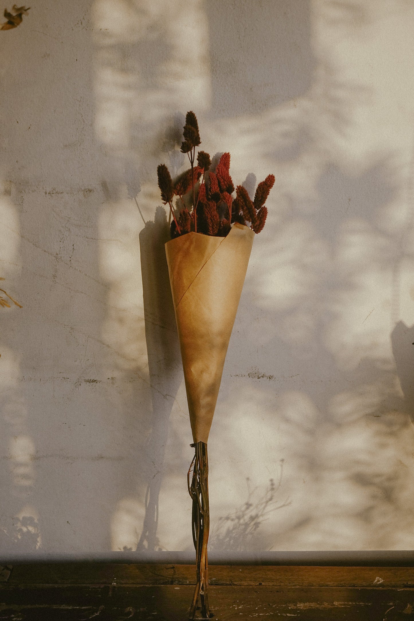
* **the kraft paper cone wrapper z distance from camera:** 61.7 cm
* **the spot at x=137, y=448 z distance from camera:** 72.2 cm
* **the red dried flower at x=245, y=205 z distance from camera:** 62.5 cm
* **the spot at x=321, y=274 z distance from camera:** 69.9 cm
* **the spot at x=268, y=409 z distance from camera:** 72.1 cm
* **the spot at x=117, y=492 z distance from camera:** 73.0 cm
